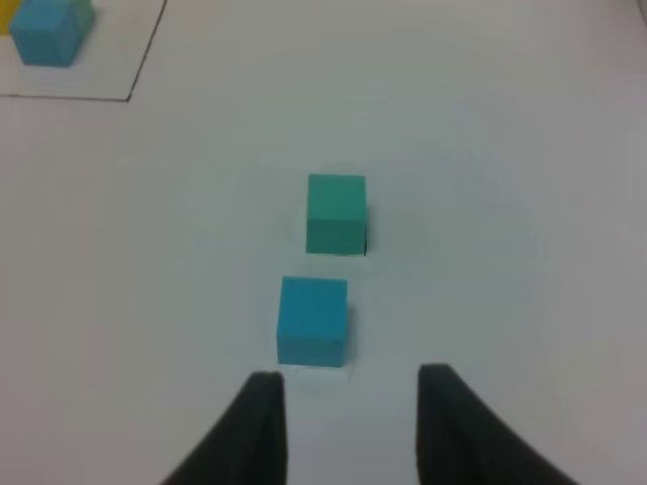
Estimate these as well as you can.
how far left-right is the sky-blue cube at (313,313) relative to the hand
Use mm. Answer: left: 3mm
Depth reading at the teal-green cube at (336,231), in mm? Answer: 421mm
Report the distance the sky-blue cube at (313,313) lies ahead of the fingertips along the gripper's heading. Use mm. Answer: 223mm
